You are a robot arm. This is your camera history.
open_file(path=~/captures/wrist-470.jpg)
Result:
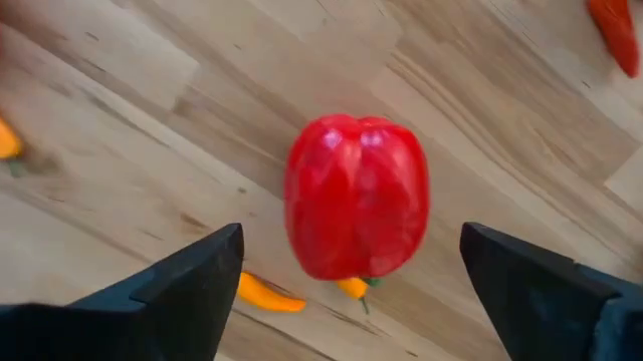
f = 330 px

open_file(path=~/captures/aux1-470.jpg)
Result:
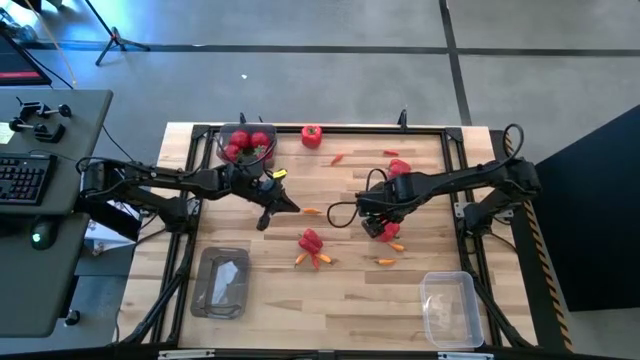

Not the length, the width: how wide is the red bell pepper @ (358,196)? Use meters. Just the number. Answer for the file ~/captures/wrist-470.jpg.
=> 0.070
